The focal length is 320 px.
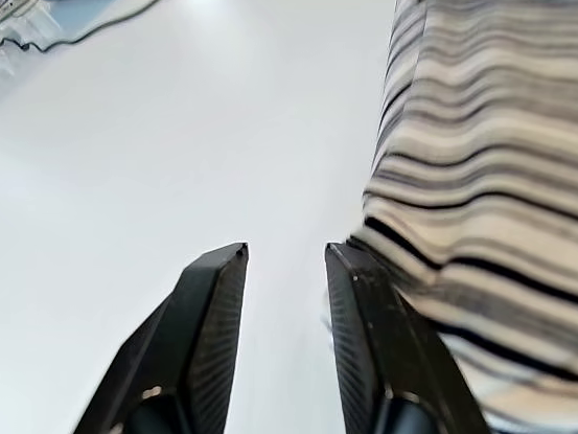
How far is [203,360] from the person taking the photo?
0.060 metres

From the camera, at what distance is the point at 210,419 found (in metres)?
0.062

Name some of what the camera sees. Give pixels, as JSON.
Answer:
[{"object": "striped cloth", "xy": [503, 179]}]

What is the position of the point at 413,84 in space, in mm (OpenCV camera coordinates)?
(66, -70, 171)

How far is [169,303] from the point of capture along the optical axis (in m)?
0.065

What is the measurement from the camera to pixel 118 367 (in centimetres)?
5.7

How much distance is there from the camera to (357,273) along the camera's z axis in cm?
7.0

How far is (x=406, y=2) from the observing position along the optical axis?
0.751 feet

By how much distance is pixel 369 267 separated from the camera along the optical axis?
0.073 metres

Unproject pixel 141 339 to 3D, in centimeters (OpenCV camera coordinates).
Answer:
(-2.8, 2.3, 6.0)

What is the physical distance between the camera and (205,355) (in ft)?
0.199

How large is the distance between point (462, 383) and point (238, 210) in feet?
0.485
